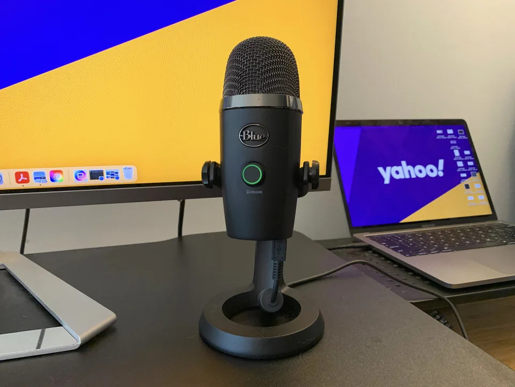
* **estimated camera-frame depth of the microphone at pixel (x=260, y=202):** 39.1 cm
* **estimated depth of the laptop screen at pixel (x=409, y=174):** 76.4 cm
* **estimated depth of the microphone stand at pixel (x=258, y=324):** 42.1 cm
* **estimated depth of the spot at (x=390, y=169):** 75.6 cm
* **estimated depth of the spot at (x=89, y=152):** 50.5 cm
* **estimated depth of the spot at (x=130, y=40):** 50.2 cm
